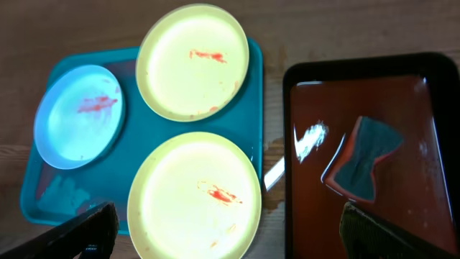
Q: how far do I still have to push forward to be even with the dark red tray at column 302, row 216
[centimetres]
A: Around 14.6 cm to go.
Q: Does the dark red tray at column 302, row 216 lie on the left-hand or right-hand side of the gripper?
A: Should be right.
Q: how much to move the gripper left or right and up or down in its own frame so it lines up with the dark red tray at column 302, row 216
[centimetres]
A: You'd move 9.1 cm to the right and 14.7 cm down.
